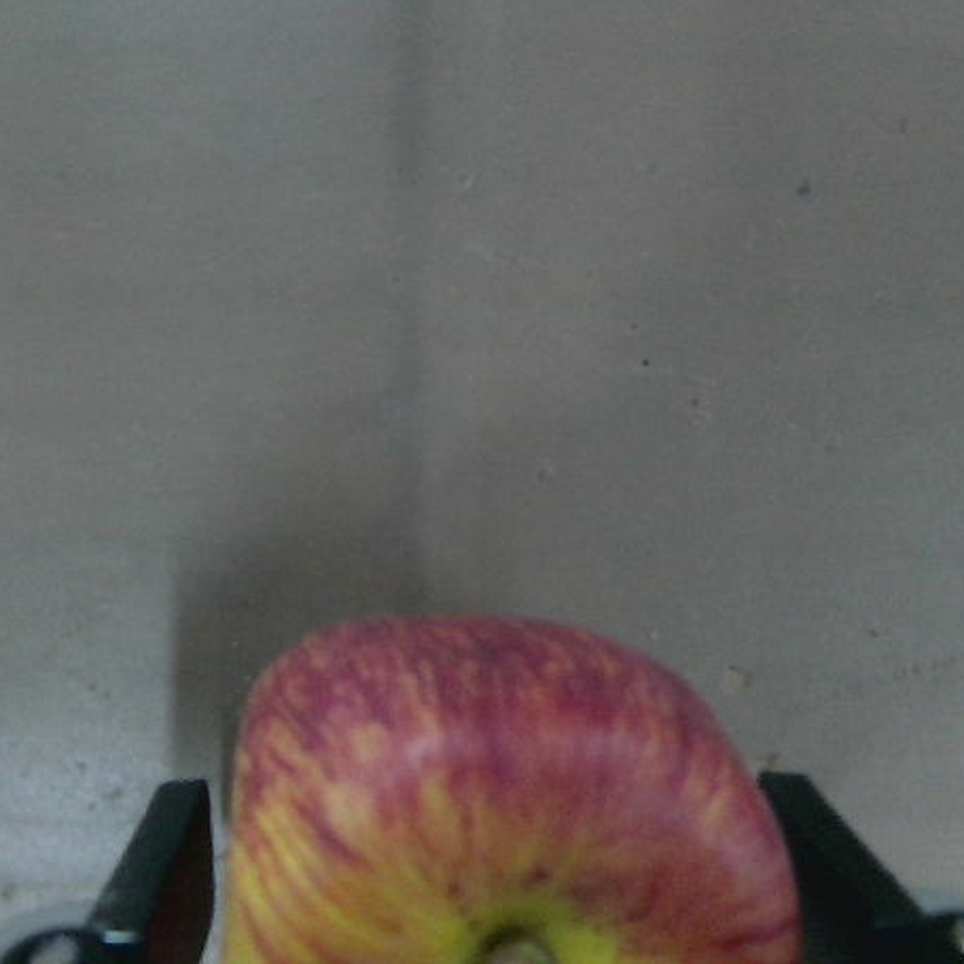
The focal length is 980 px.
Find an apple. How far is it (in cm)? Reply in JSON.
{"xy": [465, 789], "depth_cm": 9.7}
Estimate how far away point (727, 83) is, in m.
0.152
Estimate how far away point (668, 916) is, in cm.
10.0
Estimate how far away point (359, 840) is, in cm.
9.8
